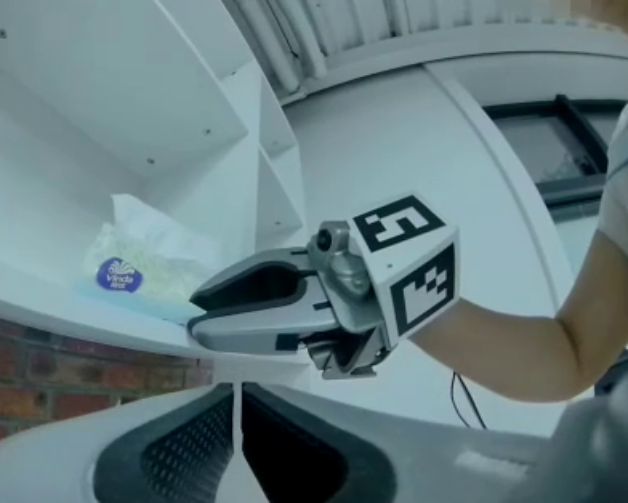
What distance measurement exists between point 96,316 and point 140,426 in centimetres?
7.8

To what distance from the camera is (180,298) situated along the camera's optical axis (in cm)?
15.2

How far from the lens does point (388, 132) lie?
117.9 centimetres

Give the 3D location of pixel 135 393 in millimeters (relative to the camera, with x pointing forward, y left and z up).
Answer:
(338, 332, -280)

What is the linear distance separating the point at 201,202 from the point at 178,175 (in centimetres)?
10.0

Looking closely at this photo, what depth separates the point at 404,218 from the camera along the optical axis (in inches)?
6.84

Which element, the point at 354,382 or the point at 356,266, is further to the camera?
the point at 354,382

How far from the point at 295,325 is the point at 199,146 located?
1.145ft

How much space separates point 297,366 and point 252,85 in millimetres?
597

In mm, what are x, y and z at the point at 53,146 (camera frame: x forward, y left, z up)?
(213, 370, 171)

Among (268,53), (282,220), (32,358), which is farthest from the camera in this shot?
(268,53)

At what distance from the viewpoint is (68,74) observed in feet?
0.594

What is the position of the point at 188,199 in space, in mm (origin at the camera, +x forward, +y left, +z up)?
(330, 187, 83)

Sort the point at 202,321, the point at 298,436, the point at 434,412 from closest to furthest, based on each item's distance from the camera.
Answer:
1. the point at 298,436
2. the point at 202,321
3. the point at 434,412

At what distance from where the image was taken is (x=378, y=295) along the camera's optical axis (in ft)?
0.462

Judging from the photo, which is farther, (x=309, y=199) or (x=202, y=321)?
(x=309, y=199)

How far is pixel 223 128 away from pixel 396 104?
1.242 m

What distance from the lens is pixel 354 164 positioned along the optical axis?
114.8 centimetres

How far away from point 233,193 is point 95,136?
0.276 metres

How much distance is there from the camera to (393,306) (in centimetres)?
14.8

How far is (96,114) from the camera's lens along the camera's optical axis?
25.1 cm

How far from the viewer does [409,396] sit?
2.330ft
